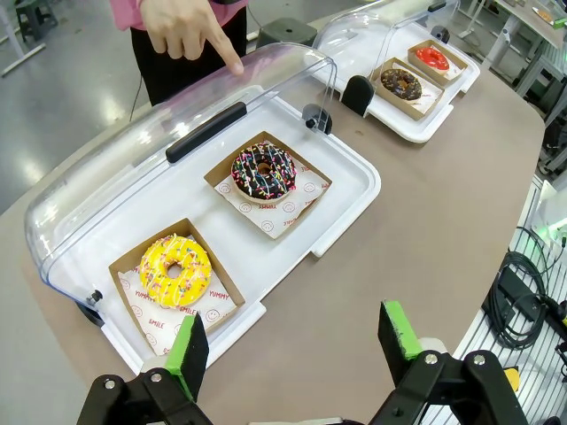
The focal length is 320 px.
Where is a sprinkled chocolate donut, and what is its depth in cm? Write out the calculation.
Location: (264, 173)
Opposite edges: (236, 186), (291, 159)
Span in pixels = sqrt((291 - 236)**2 + (186 - 159)**2) = 61 px
Real span ~ 9.0 cm
Depth = focal length * real span / span in pixels = 320 * 9.0 / 61 = 47.2 cm
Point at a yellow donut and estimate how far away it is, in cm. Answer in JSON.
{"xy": [180, 291], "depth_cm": 37.1}
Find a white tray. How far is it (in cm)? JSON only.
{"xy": [172, 194], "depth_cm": 46.6}
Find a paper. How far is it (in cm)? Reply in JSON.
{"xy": [275, 217], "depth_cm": 46.5}
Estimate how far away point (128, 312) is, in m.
0.372
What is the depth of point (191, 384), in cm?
10.5
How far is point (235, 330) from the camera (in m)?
0.369
